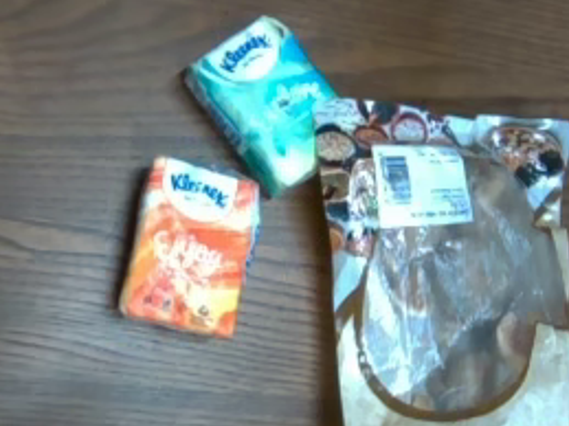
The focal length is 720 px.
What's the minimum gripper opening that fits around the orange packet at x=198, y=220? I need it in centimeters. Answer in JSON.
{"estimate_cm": 5.1}
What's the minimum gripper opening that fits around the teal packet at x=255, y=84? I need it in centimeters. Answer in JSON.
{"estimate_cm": 5.5}
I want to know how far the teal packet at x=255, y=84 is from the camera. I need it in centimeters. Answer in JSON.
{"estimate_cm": 33.8}
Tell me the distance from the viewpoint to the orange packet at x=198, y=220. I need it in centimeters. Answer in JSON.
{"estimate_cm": 32.0}
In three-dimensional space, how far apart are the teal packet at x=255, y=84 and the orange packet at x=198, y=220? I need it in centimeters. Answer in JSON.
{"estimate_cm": 7.3}
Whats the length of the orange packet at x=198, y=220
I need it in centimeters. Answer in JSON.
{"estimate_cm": 7.1}
